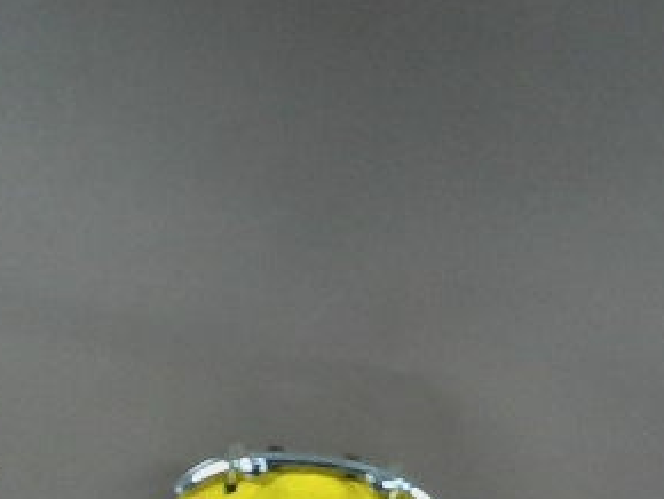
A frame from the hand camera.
The segment joining the surface at 42,227 and the surface at 644,397 has a length of 10.1 centimeters.
The segment joining the surface at 449,477 and the surface at 481,339 has a length of 2.3 centimeters.
The surface at 42,227 sits 16.7 centimeters from the camera.
From the viewpoint of this photo, the surface at 149,436 is 16.8 centimeters away.
The image puts the surface at 481,339 at a depth of 17.2 centimeters.
The distance between the lens and the surface at 225,422 is 16.9 centimeters.
